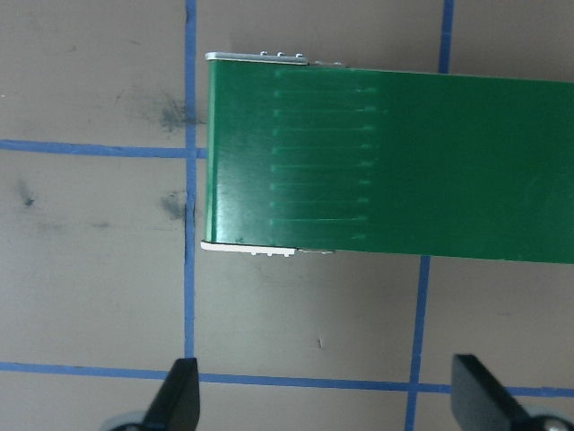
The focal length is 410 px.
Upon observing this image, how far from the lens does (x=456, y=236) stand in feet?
1.137

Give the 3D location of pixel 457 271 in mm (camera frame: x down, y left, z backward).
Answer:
(60, -169, -424)

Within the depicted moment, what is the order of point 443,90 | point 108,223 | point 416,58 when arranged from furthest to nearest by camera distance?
point 108,223 → point 416,58 → point 443,90

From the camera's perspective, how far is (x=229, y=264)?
426mm

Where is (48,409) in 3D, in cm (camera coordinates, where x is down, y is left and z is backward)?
(21.4, 26.6, -45.0)

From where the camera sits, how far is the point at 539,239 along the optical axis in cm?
34.7

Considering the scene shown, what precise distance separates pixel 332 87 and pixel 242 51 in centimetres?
11.4

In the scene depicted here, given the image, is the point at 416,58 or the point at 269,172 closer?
the point at 269,172

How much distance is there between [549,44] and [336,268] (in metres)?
0.296

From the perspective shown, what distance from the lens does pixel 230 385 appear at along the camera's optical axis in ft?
1.457

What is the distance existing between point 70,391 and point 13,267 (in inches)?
5.76

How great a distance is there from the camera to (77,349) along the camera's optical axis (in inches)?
17.33

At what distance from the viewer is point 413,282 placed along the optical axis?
42.6 cm

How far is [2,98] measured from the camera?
0.404 metres

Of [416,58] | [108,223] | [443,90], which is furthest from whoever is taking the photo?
[108,223]

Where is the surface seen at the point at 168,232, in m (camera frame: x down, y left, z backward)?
(0.019, 0.126, -0.422)

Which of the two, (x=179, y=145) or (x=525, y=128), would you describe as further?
(x=179, y=145)

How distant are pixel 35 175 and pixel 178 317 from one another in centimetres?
20.2

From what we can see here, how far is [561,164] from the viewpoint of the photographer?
343mm

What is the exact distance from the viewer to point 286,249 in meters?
0.349

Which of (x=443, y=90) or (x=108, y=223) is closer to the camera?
(x=443, y=90)

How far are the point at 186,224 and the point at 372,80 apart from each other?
22.6 centimetres

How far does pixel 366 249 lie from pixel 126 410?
32.1 cm
